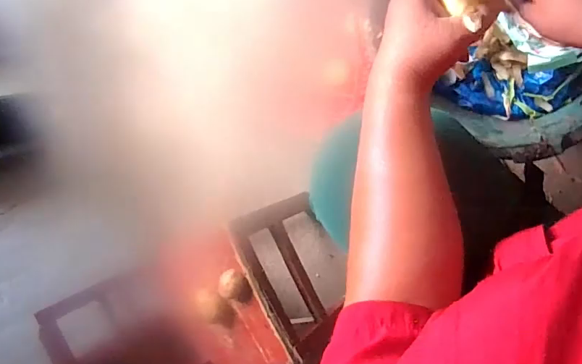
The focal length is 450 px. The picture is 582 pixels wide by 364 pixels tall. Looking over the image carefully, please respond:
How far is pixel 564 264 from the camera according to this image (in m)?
0.189

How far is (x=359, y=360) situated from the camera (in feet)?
0.874

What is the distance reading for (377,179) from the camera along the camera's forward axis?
32.9cm

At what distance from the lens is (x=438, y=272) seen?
31.0cm

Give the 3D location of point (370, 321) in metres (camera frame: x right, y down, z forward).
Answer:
(0.051, 0.096, 0.292)

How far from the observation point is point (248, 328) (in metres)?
0.801

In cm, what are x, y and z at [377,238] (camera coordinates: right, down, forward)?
(6.3, 4.2, 32.3)

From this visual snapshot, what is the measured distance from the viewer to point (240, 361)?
0.853 meters

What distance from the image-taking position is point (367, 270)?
1.046 feet

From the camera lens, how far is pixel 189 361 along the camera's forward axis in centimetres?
87.9

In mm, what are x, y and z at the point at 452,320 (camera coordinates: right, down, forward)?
(82, 75, 218)

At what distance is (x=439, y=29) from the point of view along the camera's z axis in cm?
30.7
